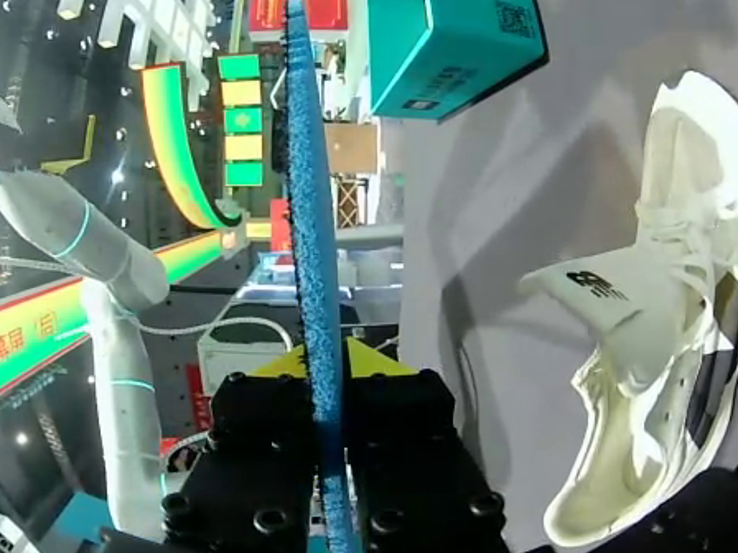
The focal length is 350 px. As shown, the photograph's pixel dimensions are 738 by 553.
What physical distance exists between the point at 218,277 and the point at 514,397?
775.1 centimetres

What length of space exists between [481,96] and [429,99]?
0.085 metres

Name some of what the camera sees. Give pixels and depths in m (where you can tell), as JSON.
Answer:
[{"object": "shoe", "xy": [671, 331]}, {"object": "insole", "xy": [310, 249], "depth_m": 0.064}]

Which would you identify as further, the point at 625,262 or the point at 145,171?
the point at 145,171

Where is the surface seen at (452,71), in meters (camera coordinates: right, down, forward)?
(0.109, -0.244, 0.366)

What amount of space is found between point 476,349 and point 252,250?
25.101 ft

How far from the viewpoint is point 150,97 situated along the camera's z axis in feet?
18.074

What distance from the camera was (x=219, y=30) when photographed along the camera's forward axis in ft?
20.066

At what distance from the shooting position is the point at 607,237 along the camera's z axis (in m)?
0.261

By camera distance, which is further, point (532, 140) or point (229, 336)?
point (229, 336)

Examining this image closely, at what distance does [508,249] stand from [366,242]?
300.3cm

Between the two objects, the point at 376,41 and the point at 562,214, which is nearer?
the point at 562,214

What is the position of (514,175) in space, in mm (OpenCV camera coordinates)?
(189, -121, 405)

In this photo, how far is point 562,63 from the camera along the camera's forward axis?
0.887ft

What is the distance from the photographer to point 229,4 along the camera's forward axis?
5.911 m

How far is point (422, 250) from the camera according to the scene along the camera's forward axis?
0.804m

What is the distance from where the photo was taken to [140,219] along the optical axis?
21.403 feet

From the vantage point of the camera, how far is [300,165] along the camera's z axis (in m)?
0.065
